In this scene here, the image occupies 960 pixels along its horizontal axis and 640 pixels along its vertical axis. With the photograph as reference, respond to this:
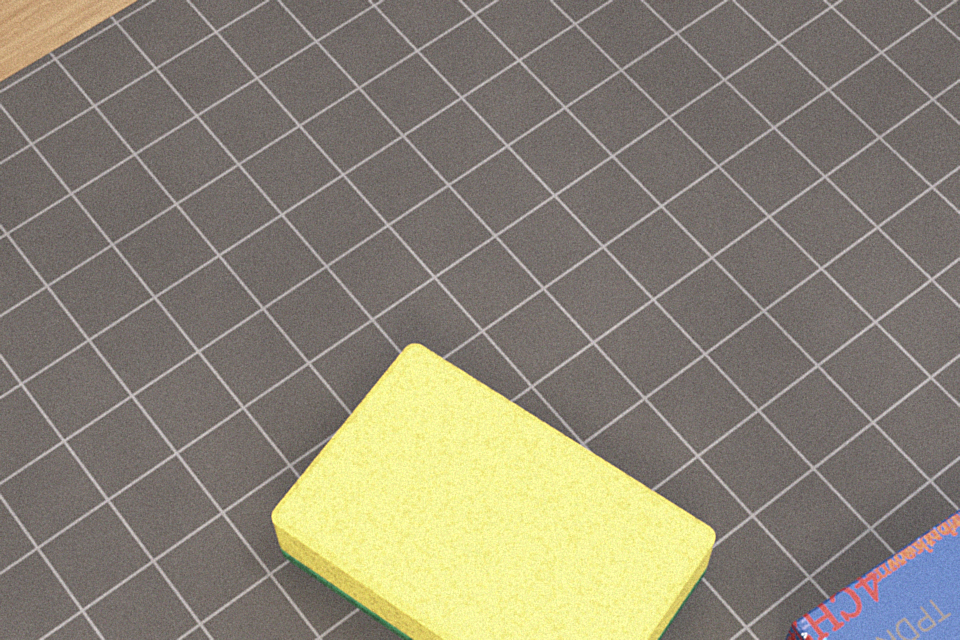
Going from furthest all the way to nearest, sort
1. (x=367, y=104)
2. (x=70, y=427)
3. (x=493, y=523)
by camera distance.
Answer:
(x=367, y=104), (x=70, y=427), (x=493, y=523)

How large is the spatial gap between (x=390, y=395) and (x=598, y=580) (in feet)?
0.261

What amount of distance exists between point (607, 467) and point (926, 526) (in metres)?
0.098

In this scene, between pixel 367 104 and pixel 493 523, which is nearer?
pixel 493 523

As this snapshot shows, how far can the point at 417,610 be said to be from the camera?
0.496 meters

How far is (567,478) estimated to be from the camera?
1.685 feet

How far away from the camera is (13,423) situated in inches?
21.84

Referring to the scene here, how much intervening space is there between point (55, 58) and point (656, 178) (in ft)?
0.666

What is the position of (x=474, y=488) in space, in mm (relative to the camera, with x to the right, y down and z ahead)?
(-2, 46, 512)

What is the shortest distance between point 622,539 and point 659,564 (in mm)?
12

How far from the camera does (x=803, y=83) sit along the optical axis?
0.611 m

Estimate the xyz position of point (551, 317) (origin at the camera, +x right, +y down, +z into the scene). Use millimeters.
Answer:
(22, -1, 570)

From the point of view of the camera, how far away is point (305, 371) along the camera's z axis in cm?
56.2

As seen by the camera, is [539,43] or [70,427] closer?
[70,427]

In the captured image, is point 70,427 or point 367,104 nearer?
point 70,427

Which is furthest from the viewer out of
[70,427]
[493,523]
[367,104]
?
[367,104]

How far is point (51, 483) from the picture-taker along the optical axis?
0.546 m

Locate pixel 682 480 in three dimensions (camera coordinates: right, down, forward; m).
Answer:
(0.059, 0.047, 0.545)

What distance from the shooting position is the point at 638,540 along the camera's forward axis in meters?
0.505

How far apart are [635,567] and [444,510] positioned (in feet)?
0.178

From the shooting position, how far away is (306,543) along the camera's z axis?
1.663 feet

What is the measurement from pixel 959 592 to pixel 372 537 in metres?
0.159

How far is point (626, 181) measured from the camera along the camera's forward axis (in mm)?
593
